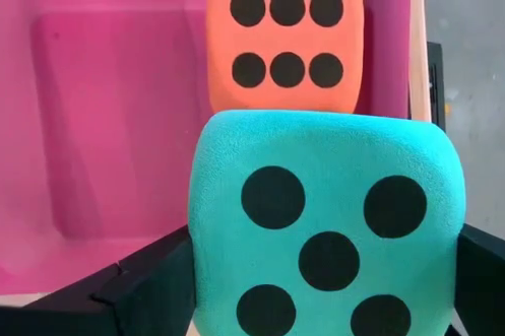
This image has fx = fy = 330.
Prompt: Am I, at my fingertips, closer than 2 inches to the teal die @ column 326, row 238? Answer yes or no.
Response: yes

